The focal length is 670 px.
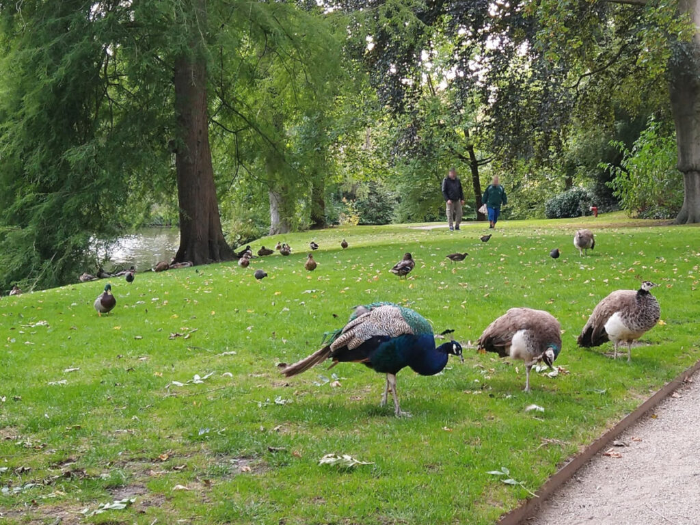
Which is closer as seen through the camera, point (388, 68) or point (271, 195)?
point (388, 68)

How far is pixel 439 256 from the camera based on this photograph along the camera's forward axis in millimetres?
17891

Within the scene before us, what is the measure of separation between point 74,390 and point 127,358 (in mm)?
1499

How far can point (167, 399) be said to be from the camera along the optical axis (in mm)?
6719

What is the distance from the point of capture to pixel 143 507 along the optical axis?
4.39m

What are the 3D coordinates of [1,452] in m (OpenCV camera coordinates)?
(-2.80, 1.53, 5.39)

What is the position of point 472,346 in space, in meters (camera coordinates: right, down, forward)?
(1.56, 1.06, 8.49)

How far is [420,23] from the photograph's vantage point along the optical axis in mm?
20391

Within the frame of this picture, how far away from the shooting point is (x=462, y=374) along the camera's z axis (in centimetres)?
739

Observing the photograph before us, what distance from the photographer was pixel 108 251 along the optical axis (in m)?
21.1

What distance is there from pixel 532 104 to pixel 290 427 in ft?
57.2

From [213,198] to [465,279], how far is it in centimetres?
1124

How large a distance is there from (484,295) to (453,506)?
24.2ft

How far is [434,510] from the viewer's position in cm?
430

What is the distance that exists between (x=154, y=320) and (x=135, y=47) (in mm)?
9929

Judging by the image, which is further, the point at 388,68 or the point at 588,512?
the point at 388,68

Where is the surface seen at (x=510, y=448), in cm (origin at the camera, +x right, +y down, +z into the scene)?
(127, 148, 531)

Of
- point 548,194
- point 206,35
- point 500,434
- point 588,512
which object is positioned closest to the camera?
point 588,512

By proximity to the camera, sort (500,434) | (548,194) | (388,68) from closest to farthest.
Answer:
(500,434)
(388,68)
(548,194)

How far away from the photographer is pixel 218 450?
17.6 feet

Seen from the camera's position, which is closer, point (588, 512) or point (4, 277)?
point (588, 512)

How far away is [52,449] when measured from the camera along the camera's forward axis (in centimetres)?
546

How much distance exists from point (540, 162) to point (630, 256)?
321 inches
